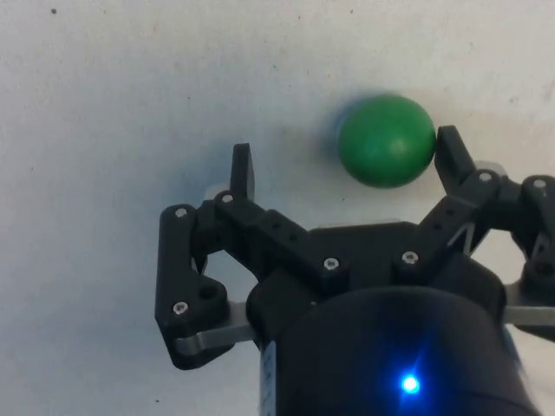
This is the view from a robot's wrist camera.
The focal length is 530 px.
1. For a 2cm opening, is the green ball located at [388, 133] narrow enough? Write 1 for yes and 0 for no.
0
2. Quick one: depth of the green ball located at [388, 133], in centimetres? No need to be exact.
22cm
